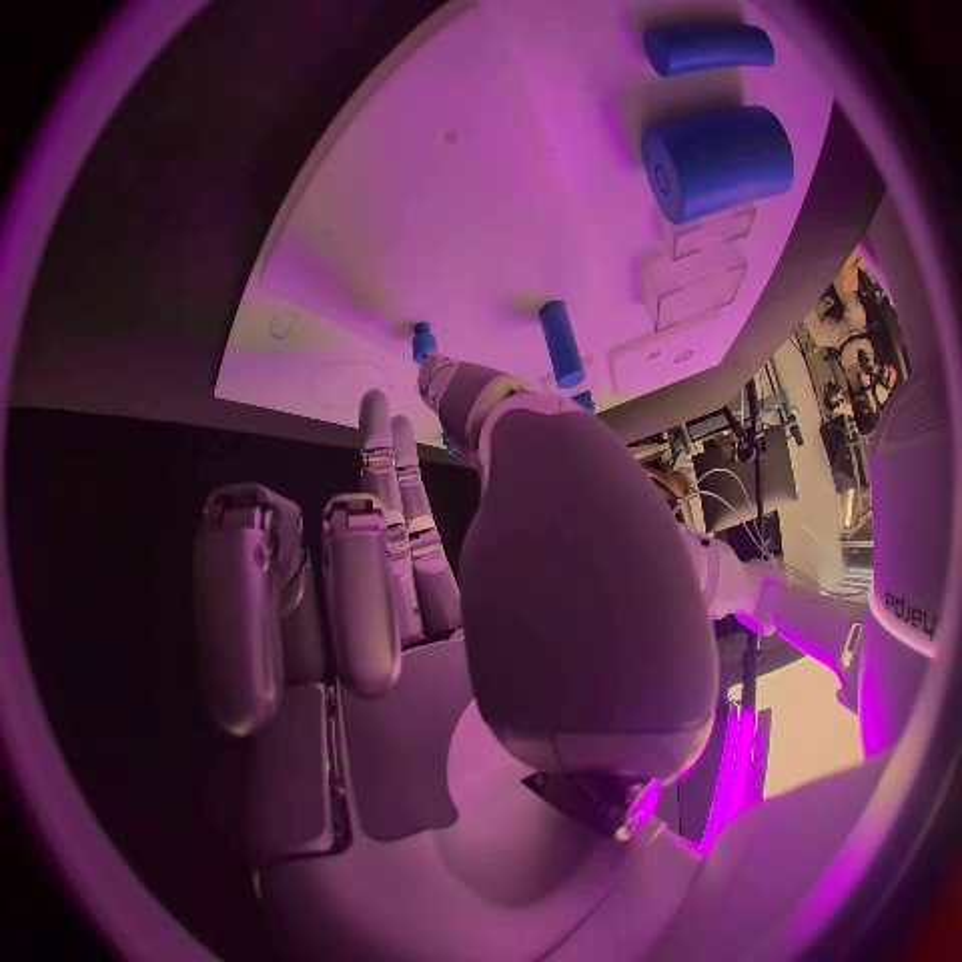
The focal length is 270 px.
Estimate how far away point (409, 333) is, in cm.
14.9
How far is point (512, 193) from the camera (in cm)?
8.5
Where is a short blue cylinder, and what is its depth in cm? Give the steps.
Pixel: (566, 361)
Edges: (551, 301), (572, 385)
Span in pixels = √((572 − 551)² + (385 − 301)²) = 87 px
Real span ≈ 4.2 cm
Distance from the camera = focal length × real span / span in pixels = 270 × 4.2 / 87 = 13.0 cm
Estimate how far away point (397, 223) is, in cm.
8.7
